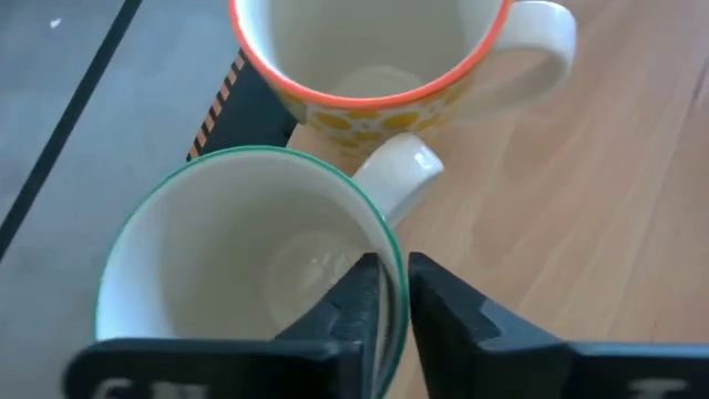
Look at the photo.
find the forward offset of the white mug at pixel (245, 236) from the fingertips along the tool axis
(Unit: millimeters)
21 mm
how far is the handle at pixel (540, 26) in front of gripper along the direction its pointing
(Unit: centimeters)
2.5 cm
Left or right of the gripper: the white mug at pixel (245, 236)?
Left
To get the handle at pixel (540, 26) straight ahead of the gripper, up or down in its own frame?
Up
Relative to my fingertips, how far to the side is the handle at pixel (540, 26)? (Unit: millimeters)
Right: 46 mm
